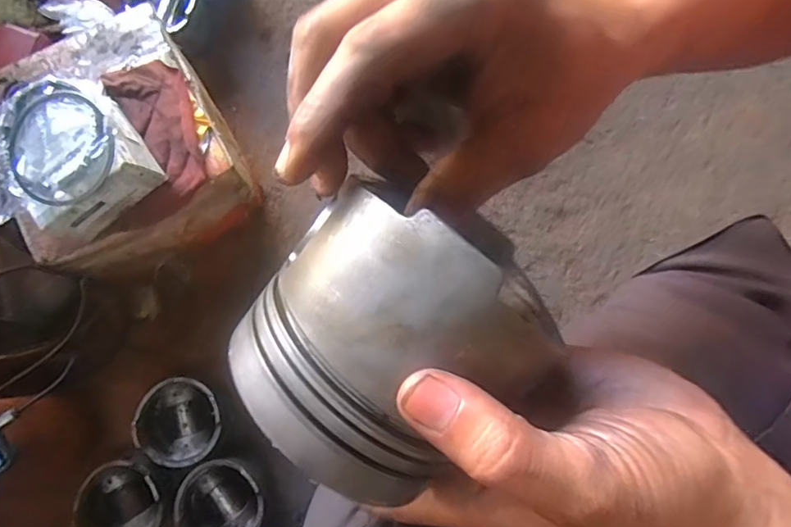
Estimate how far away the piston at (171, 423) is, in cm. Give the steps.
Edge pixels: (176, 376), (176, 469)
Actual size ≈ 10.8 cm
Size in the image = 469 − 376 = 93 px
Focal length ≈ 530 px
Depth = focal length × actual size / size in the image = 530 × 10.8 / 93 = 61.5 cm
